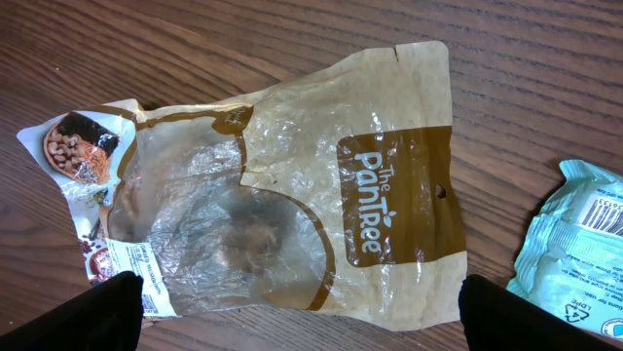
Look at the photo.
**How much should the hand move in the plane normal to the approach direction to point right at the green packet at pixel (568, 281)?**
123 millimetres to the right; 37 millimetres down

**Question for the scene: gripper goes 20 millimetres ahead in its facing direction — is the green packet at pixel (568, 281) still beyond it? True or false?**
True

